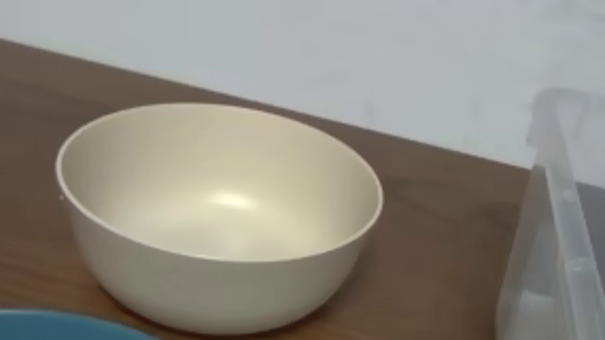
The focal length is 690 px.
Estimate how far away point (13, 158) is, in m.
0.451
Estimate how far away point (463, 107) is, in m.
0.590
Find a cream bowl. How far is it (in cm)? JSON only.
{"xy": [226, 202], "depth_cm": 43.9}
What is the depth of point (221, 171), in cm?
43.7
